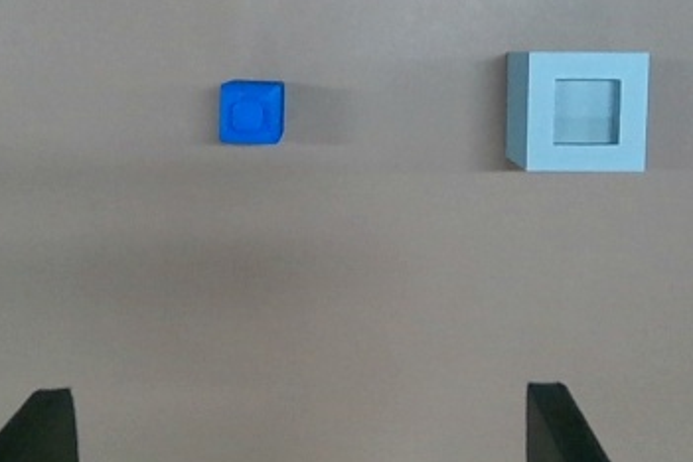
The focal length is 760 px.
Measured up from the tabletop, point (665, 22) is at 0.0 centimetres.
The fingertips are 49.7 centimetres off the tabletop.
